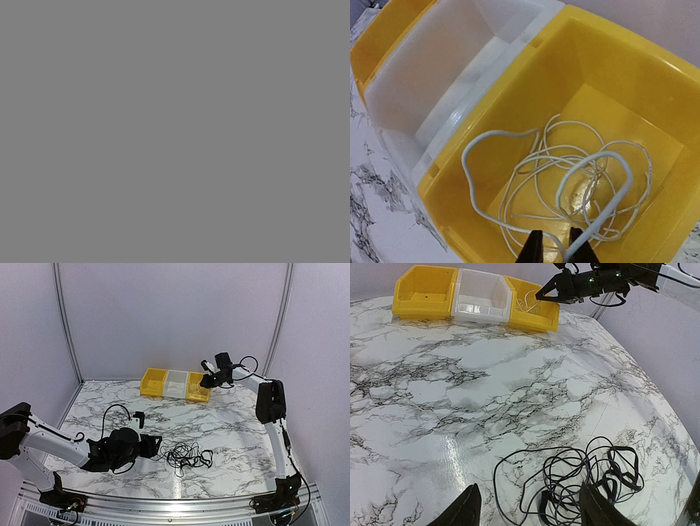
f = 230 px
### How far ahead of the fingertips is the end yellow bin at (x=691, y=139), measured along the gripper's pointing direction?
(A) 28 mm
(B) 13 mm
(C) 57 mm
(C)

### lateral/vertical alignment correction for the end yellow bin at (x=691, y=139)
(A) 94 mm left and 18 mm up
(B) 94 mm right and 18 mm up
(B)

